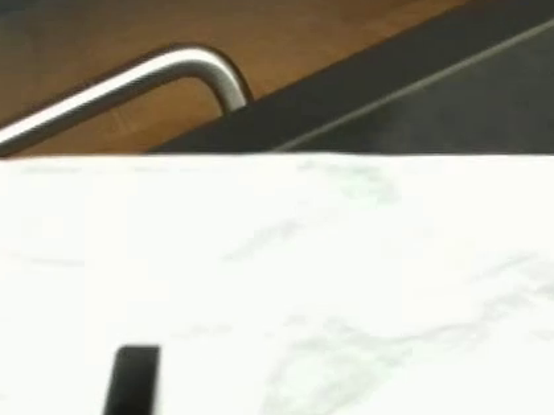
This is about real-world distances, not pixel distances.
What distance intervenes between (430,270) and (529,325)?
27 millimetres

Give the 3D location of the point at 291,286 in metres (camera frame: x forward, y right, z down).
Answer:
(0.197, 0.003, 0.016)

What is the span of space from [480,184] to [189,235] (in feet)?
0.197

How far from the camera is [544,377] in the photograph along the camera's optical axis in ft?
0.702

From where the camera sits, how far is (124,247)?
189mm

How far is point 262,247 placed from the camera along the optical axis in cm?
19.4

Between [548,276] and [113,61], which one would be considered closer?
[548,276]

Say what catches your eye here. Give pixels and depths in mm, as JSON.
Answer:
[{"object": "flat white sheet", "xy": [413, 345], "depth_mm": 206}]

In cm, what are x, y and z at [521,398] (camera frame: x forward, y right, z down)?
(21.5, 5.5, 4.3)

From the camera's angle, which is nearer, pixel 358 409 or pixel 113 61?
pixel 358 409

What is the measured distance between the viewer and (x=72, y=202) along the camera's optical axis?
0.607ft

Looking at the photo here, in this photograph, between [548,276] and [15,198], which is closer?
[15,198]

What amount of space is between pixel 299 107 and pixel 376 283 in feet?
0.134

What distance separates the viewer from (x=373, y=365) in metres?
0.205

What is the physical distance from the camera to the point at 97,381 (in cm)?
19.5

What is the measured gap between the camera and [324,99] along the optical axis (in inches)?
8.17

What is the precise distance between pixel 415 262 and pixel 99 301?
0.212 feet

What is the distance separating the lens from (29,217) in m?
0.184
